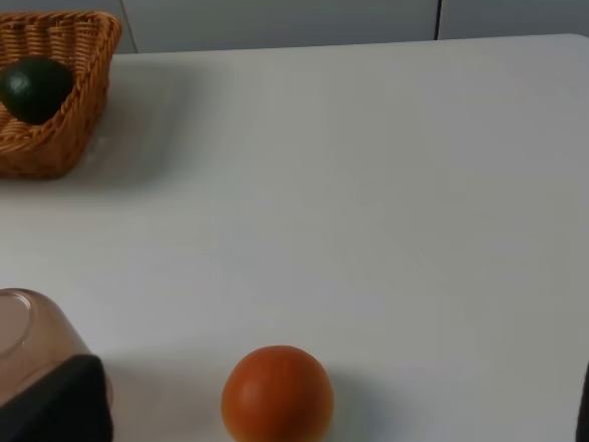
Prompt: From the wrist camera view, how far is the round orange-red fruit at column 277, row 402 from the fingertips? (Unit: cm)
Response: That's about 22.4 centimeters.

